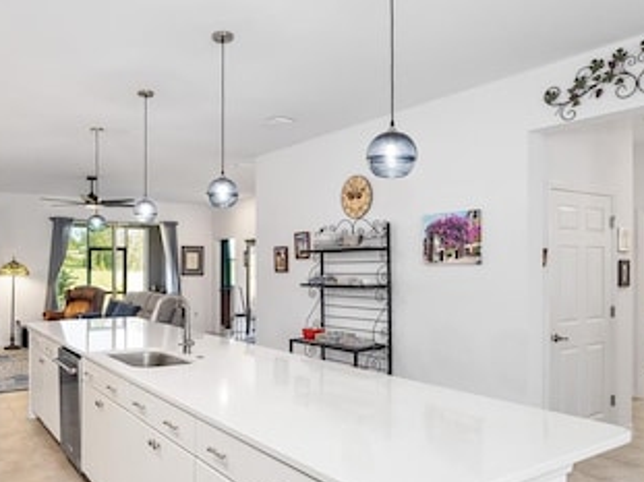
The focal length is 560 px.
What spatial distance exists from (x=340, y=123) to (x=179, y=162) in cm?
245

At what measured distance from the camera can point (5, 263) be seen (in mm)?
8865

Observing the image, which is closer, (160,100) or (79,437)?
(79,437)

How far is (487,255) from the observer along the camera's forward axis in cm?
436

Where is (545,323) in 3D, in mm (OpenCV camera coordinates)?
(1514, 589, 4128)

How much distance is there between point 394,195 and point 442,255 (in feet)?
2.43

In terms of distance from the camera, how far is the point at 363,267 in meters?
5.35

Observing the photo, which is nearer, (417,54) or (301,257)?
(417,54)

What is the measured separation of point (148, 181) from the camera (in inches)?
322

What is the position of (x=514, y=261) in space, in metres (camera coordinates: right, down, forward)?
(1.32, 0.16, 4.19)

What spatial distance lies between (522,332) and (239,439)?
2.91 meters

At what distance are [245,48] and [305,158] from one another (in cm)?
264

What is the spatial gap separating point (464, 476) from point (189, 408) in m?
1.00

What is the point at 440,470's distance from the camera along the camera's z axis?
1.44 m

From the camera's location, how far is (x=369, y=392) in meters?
2.29

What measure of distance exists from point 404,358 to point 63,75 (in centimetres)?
350

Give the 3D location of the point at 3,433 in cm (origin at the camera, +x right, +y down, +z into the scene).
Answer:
(-262, 158, 419)

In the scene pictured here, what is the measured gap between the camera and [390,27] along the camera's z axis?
10.6ft

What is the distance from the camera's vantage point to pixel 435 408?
6.80ft

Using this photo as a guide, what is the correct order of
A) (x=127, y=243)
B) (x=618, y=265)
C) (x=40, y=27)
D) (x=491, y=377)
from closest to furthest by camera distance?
(x=40, y=27), (x=491, y=377), (x=618, y=265), (x=127, y=243)

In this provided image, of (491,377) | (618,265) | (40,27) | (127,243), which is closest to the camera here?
(40,27)

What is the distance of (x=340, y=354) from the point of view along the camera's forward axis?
552cm

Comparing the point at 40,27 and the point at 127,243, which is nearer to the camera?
the point at 40,27
